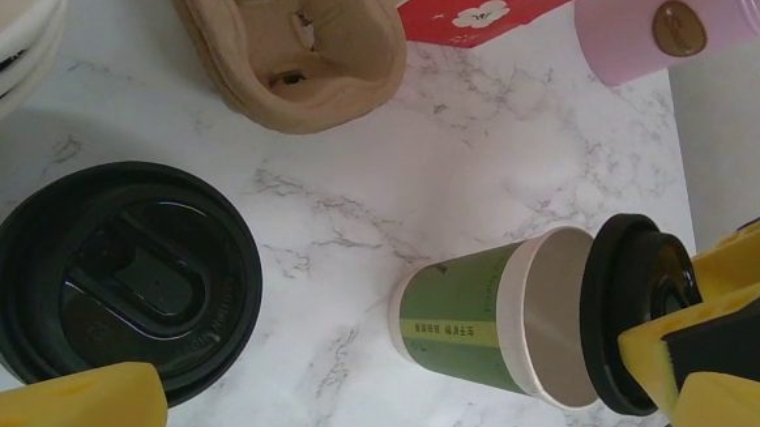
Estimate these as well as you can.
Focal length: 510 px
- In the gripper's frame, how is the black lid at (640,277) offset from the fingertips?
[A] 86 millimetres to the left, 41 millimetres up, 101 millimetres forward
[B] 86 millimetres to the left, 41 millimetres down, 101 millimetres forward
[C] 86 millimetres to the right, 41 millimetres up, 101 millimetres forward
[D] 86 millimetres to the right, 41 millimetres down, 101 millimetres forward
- [D] 86 millimetres to the right, 41 millimetres down, 101 millimetres forward
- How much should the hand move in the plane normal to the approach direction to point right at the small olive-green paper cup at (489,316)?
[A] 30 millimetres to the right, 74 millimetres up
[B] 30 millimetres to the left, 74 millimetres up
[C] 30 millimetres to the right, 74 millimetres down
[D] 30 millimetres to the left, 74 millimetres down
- [C] 30 millimetres to the right, 74 millimetres down
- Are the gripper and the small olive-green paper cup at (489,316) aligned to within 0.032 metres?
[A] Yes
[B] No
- [B] No
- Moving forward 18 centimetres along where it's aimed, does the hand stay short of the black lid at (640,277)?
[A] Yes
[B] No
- [B] No
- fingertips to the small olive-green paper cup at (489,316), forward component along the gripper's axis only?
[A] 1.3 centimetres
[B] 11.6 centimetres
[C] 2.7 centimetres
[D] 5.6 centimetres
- [B] 11.6 centimetres
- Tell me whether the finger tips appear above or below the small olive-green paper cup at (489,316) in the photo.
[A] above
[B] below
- [B] below
